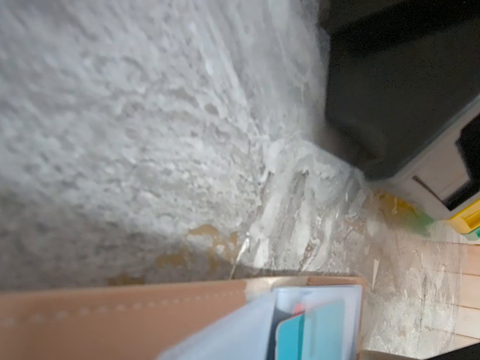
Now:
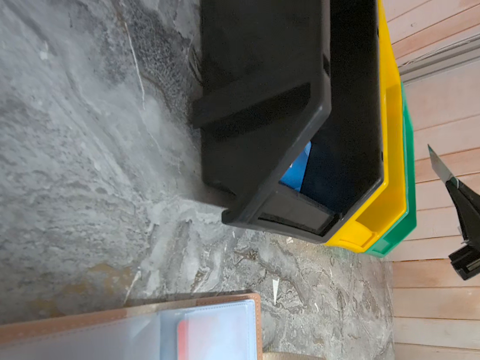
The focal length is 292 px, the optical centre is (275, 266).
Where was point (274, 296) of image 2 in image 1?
[373, 279]
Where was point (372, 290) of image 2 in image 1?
[449, 276]
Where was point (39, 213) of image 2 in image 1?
[128, 133]
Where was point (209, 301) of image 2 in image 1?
[319, 281]
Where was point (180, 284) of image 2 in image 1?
[289, 260]
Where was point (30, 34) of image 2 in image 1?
out of view
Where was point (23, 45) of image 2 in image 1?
out of view
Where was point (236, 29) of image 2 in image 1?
out of view
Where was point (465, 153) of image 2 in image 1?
out of view
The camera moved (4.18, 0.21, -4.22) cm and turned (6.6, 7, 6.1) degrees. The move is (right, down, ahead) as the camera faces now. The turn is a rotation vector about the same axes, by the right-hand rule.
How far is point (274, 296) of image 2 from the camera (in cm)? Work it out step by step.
Same point in image 1: (373, 279)
Lens distortion: small
Corrected for the turn = (373, 279) rotated by (-6.6, -7, -6.1) degrees = (338, 304)
Disparity in x = 338 − 274 = 64 px
Pixels from centre = 338 − 275 = 63 px
Depth = (focal length × move right − pixels from centre × move ahead) ÷ disparity = (292 × 4.18 − 63 × (-4.22)) ÷ 64 = (1220.56 − (-265.86)) ÷ 64 = 1486.42 ÷ 64 = 23.2 cm
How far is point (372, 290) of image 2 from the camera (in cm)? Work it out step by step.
Same point in image 1: (449, 276)
Lens distortion: small
Corrected for the turn = (449, 276) rotated by (-6.6, -7, -6.1) degrees = (407, 292)
Disparity in x = 407 − 372 = 35 px
Pixels from centre = 407 − 275 = 132 px
Depth = (focal length × move right − pixels from centre × move ahead) ÷ disparity = (292 × 4.18 − 132 × (-4.22)) ÷ 35 = (1220.56 − (-557.04)) ÷ 35 = 1777.6 ÷ 35 = 50.8 cm
